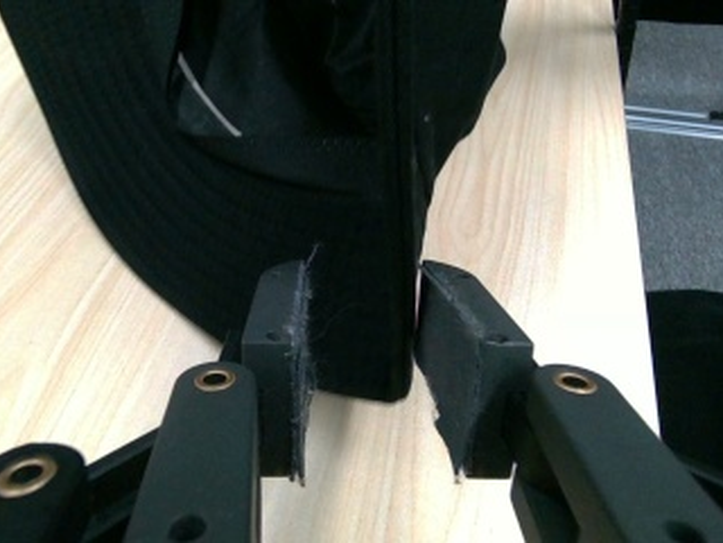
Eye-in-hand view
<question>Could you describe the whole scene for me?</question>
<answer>A black fabric item with a stitched, curved edge lies on a pale wood-grain surface, with the two dark jaws of a gripper on either side of part of it. The jaws have frayed inner faces, and brass-coloured rings are visible on the gripper's arms. Off to the right, beyond the table's edge, there is a grey floor and some dark shapes.</answer>
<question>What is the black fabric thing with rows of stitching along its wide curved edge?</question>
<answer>It looks like a black hat with a stitched brim.</answer>
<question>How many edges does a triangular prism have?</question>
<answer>Nine edges</answer>
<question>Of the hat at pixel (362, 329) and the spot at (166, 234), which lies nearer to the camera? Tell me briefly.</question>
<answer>The hat at pixel (362, 329), it seems.</answer>
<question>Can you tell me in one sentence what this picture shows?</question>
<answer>A robot gripper with worn dark jaws is reaching toward a black fabric hat on a light wood-grain table.</answer>
